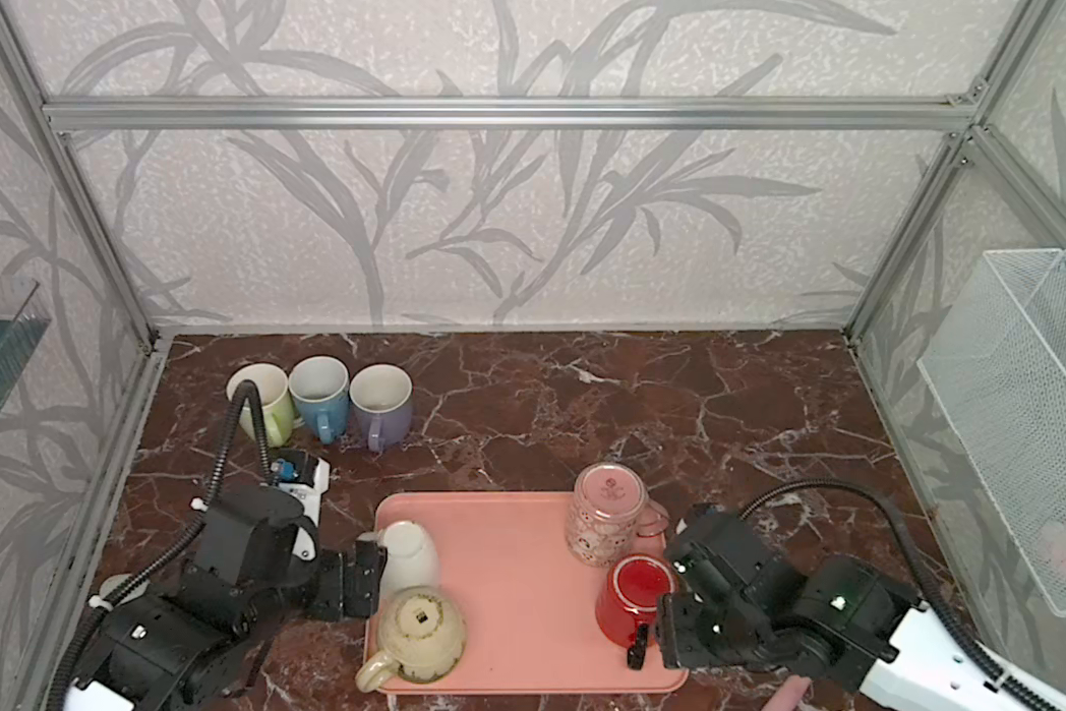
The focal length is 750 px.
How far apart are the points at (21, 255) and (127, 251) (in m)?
0.200
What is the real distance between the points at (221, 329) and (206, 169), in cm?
30.4
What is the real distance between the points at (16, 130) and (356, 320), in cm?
54.0
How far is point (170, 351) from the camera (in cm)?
122.8
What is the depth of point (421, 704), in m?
0.860
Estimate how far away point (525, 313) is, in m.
1.265
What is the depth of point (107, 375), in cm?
119.0
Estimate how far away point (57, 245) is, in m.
1.039
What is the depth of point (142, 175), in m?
1.053
